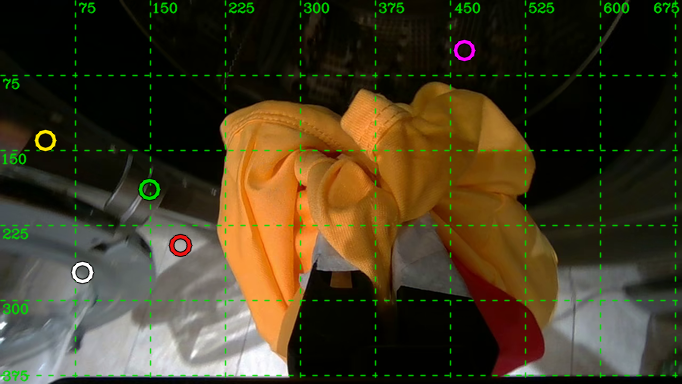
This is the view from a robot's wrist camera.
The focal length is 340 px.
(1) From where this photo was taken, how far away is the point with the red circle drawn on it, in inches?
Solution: Around 38.6in.
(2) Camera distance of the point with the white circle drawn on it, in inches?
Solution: Around 17.2in.
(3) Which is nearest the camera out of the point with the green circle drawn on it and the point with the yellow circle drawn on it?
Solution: The point with the yellow circle drawn on it.
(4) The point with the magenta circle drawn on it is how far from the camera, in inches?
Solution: Around 21.5in.
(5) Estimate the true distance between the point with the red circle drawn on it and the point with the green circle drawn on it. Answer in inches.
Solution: Around 24.9in.
